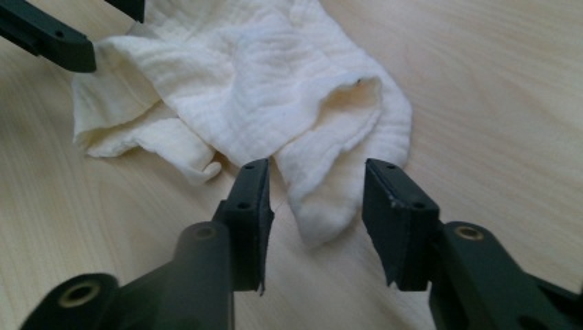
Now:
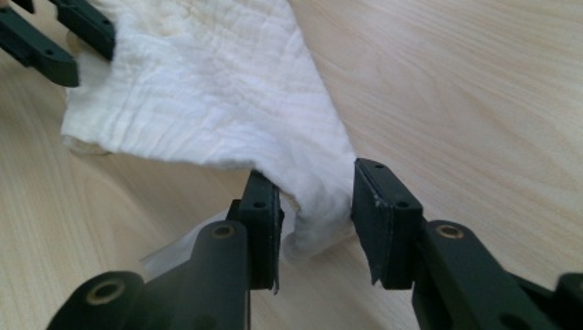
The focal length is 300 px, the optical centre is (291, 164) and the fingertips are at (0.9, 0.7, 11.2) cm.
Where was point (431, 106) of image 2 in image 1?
[468, 97]
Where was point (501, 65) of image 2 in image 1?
[544, 49]
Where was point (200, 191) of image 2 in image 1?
[219, 194]
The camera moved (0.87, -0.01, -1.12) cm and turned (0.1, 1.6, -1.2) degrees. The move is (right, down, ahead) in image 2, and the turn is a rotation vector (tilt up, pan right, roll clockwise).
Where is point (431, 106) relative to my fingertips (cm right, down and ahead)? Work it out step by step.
Same point in image 1: (468, 97)
Lens distortion: small
Corrected for the turn = (468, 97) rotated by (-0.1, -1.6, 1.2) degrees = (458, 102)
Parallax in x = 458 - 431 = 27 px
Pixels from centre = 458 - 291 = 167 px
Depth = (focal length × move right - pixels from centre × move ahead) / parallax = (300 × 0.87 - 167 × (-1.12)) / 27 = (261 - (-187.04)) / 27 = 448.04 / 27 = 16.6 cm
Right of the camera = (x - centre x) × depth / focal length = (431 - 291) × 16.6 / 300 = 7.7 cm
Down from the camera = (y - centre y) × depth / focal length = (106 - 164) × 16.6 / 300 = -3.2 cm
From the fingertips = (right, down, depth) - fingertips = (7.7, -3.2, 16.6) - (0.9, 0.7, 11.2) = (6.8, -3.9, 5.4) cm
If I closed now, would that point be between the fingertips? no
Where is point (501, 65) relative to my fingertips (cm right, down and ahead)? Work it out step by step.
Same point in image 1: (544, 49)
Lens distortion: small
Corrected for the turn = (544, 49) rotated by (-0.1, -1.6, 1.2) degrees = (532, 57)
Parallax in x = 532 - 501 = 31 px
Pixels from centre = 532 - 291 = 241 px
Depth = (focal length × move right - pixels from centre × move ahead) / parallax = (300 × 0.87 - 241 × (-1.12)) / 31 = (261 - (-269.92)) / 31 = 530.92 / 31 = 17.1 cm
Right of the camera = (x - centre x) × depth / focal length = (501 - 291) × 17.1 / 300 = 12.0 cm
Down from the camera = (y - centre y) × depth / focal length = (65 - 164) × 17.1 / 300 = -5.6 cm
From the fingertips = (right, down, depth) - fingertips = (12.0, -5.6, 17.1) - (0.9, 0.7, 11.2) = (11.1, -6.3, 5.9) cm
If I closed now, would that point be between the fingertips? no
